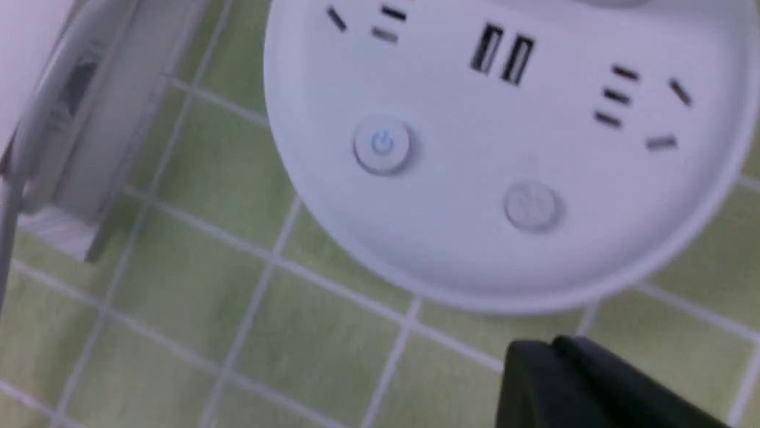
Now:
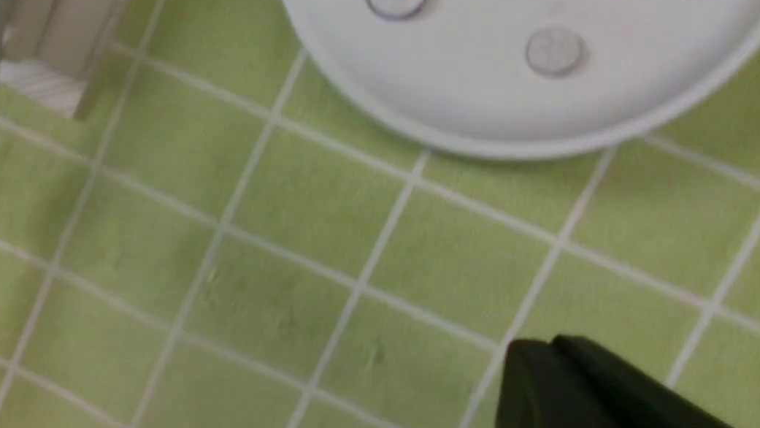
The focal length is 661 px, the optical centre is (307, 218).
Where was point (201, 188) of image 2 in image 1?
[205, 328]
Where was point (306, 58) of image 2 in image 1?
[301, 204]
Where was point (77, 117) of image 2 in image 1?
[88, 259]
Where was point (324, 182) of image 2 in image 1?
[322, 322]
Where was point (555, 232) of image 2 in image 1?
hidden
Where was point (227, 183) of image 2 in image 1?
[229, 323]
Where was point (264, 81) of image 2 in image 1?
[264, 227]
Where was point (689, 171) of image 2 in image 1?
[674, 313]
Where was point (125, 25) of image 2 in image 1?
[133, 176]
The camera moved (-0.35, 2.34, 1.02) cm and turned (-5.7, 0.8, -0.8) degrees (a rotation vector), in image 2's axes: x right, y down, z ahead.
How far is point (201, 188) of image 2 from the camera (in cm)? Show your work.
Same point in image 1: (205, 328)
Lens distortion: small
Corrected for the turn = (205, 328) rotated by (5.7, -0.8, 0.8) degrees = (196, 260)
Disparity in y = 260 - 188 = 72 px
Pixels from centre = 260 - 218 = 42 px
Depth = (focal length · move down - pixels from centre · move ahead) / disparity = (661 · 2.34 - 42 · 1.02) / 72 = (1546.74 - 42.84) / 72 = 1503.9 / 72 = 20.9 cm
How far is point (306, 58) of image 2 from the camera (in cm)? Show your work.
Same point in image 1: (301, 204)
Lens distortion: small
Corrected for the turn = (301, 204) rotated by (5.7, -0.8, 0.8) degrees = (292, 138)
Disparity in y = 138 - 58 = 80 px
Pixels from centre = 138 - 218 = -80 px
Depth = (focal length · move down - pixels from centre · move ahead) / disparity = (661 · 2.34 - (-80) · 1.02) / 80 = (1546.74 - (-81.6)) / 80 = 1628.34 / 80 = 20.4 cm
